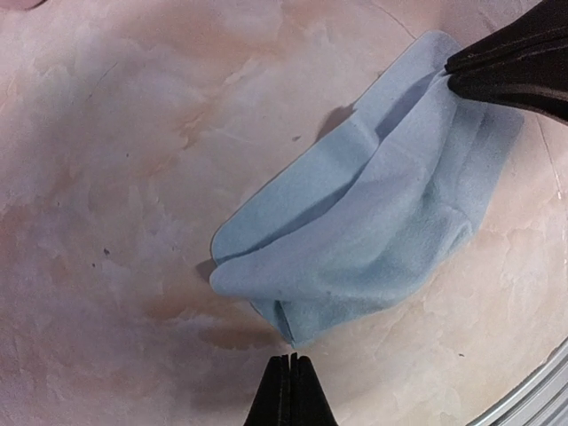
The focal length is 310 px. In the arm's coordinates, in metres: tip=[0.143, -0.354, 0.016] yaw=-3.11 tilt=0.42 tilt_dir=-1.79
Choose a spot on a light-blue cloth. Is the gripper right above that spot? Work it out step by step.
Light-blue cloth: pixel (351, 228)
Going straight down, the gripper lands at: (285, 354)
Gap right in the picture ≈ 0.021 m
Gap up in the picture ≈ 0.045 m
Picture right, in the arm's axes = (cos(yaw), sin(yaw)) = (cos(-3.11), sin(-3.11)) = (-1.000, -0.032)
Picture up, in the arm's axes = (-sin(yaw), cos(yaw)) = (0.032, -1.000)
Move = gap right * picture right + gap up * picture up = 0.021 * (-1.000, -0.032) + 0.045 * (0.032, -1.000) = (-0.020, -0.046) m
New position = tip + move = (0.143, -0.354) + (-0.020, -0.046) = (0.123, -0.400) m
Distance to move = sqrt((-0.020)^2 + (-0.046)^2) = 0.050 m
Lined up (within 0.02 m)? 0.050 >= 0.02, so no
